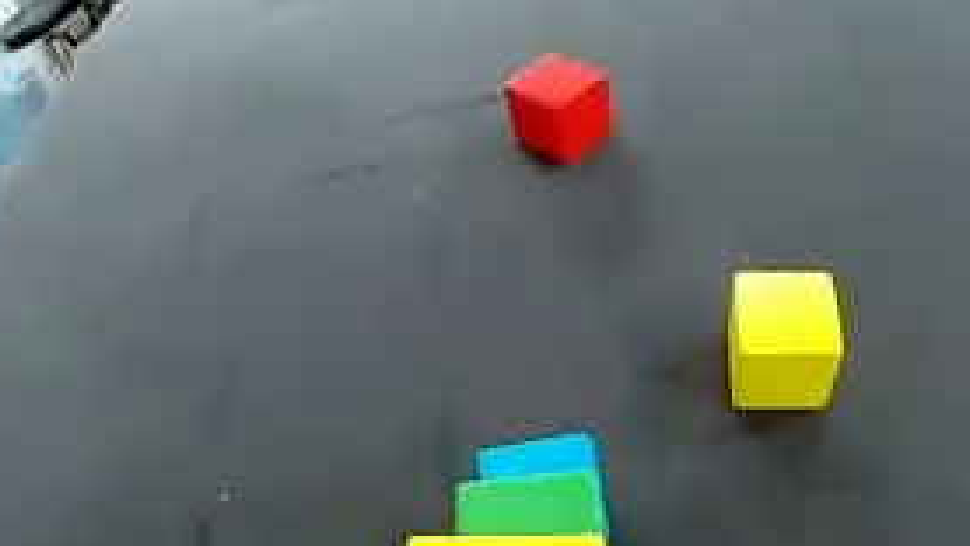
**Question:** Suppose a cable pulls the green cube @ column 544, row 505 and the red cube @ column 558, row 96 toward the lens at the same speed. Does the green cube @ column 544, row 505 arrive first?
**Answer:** yes

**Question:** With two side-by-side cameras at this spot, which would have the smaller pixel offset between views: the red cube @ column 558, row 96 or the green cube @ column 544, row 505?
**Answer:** the red cube

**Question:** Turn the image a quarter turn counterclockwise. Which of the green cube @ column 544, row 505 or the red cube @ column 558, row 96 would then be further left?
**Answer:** the red cube

